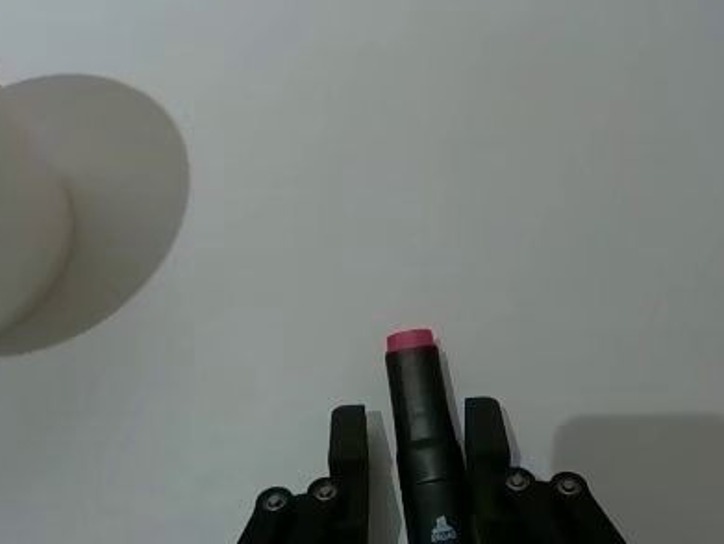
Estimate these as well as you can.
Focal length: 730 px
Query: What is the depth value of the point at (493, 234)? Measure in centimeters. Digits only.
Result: 21.6
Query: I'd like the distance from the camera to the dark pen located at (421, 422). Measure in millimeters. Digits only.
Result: 169
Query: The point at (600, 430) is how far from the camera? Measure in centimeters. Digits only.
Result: 19.4
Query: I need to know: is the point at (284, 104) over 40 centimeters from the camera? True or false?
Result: false
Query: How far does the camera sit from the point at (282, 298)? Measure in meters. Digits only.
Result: 0.217
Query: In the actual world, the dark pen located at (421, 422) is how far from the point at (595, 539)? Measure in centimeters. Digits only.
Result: 4.7
